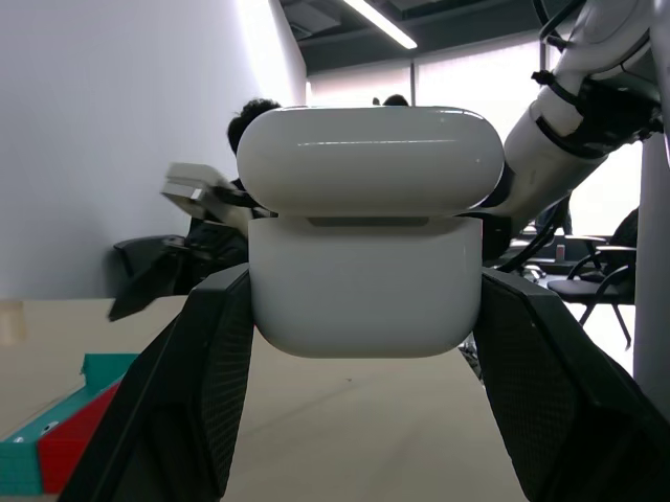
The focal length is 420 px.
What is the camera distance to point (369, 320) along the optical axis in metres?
0.086

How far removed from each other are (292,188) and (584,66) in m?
0.285

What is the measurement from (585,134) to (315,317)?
0.965ft

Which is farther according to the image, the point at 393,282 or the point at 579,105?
the point at 579,105

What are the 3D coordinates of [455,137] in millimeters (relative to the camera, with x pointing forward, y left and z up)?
(73, -22, 21)

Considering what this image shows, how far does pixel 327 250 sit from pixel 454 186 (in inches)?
1.11

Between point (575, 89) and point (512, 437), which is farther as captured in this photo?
point (575, 89)

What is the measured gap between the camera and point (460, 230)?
0.085 metres

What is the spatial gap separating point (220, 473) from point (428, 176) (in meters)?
0.063

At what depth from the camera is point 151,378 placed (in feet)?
0.202

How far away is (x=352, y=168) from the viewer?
7.4 cm

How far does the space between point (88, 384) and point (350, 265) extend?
39.5 cm

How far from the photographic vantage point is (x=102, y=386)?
380 mm

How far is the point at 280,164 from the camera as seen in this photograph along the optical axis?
0.247 ft

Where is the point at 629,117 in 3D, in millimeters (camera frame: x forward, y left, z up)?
(273, -199, 92)

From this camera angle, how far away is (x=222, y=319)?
7.1cm

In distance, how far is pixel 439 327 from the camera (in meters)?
0.085

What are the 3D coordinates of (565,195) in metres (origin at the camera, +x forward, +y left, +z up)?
(0.342, -0.195, 0.049)

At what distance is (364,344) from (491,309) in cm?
2.8

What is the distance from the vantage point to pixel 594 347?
0.062 metres

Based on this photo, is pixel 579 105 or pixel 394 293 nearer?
pixel 394 293
